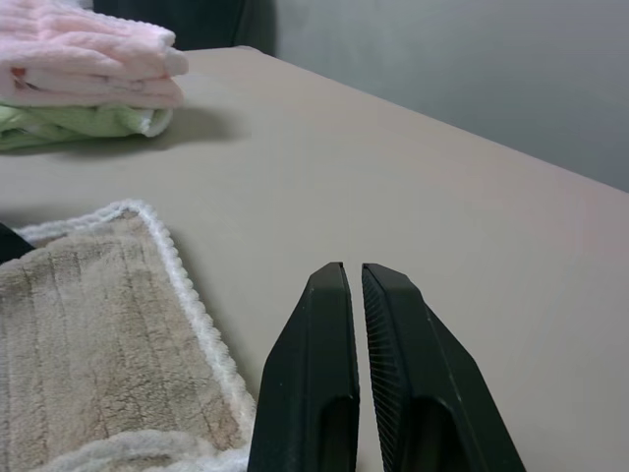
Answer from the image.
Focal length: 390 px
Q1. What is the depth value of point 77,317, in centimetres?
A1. 17.6 centimeters

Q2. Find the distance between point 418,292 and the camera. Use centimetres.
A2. 7.7 centimeters

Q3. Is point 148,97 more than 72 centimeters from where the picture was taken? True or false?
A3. false

